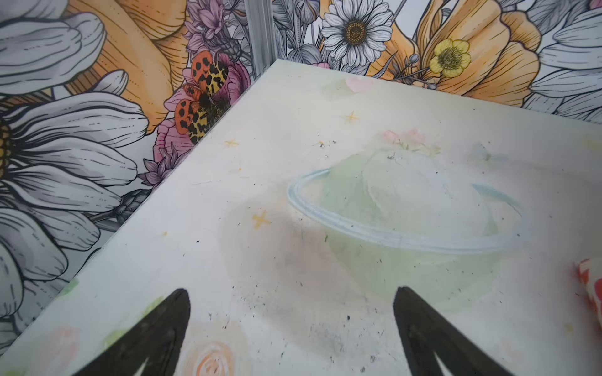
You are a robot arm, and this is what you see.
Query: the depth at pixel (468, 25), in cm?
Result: Depth: 32.2 cm.
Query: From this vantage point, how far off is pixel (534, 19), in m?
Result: Roughly 0.290 m.
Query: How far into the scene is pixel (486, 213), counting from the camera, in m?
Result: Approximately 0.244 m.
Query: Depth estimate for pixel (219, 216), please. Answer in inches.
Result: Around 10.2 in.
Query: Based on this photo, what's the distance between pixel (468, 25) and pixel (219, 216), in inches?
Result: I'd say 17.7 in.
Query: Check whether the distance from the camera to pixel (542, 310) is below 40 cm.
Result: yep
